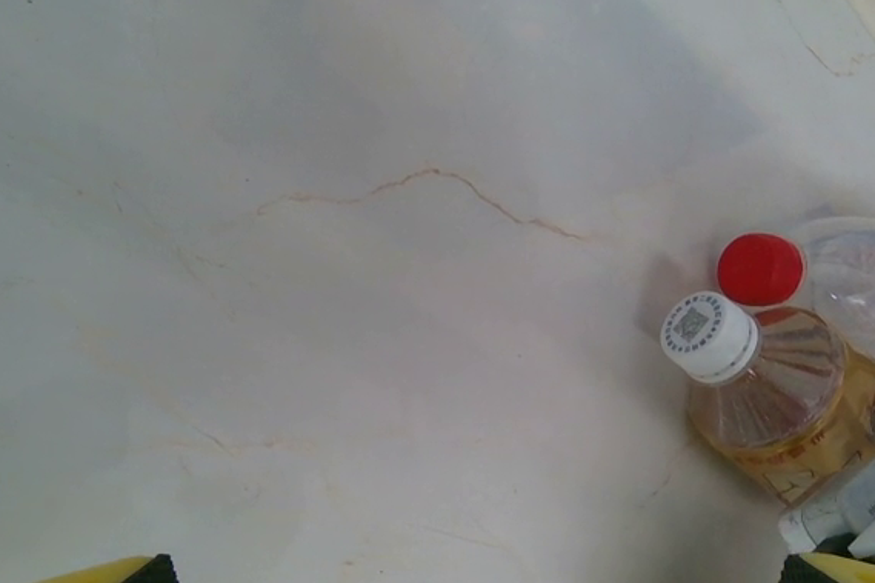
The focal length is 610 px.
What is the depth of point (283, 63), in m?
0.178
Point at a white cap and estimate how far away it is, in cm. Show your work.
Location: (711, 337)
Endpoints: (675, 307), (744, 366)
Apparent size = √((744 - 675)² + (366 - 307)²) = 91 px
Actual size ≈ 3.3 cm
Depth = focal length × actual size / apparent size = 610 × 3.3 / 91 = 22.1 cm
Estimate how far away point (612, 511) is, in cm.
23.6
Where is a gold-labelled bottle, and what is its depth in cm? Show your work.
Location: (786, 400)
Endpoints: (745, 469), (840, 337)
Apparent size = √((840 - 745)² + (469 - 337)²) = 163 px
Actual size ≈ 6.2 cm
Depth = focal length × actual size / apparent size = 610 × 6.2 / 163 = 23.2 cm
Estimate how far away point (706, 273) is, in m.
0.283
